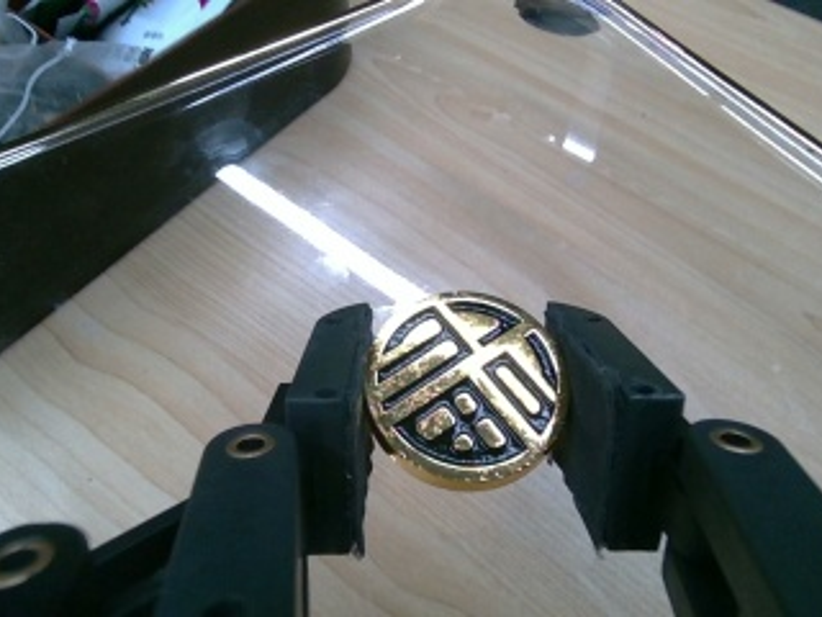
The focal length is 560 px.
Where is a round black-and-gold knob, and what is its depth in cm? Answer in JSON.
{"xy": [466, 389], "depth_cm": 8.7}
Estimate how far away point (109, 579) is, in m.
0.059
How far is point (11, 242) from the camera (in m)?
0.172
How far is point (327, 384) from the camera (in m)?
0.076
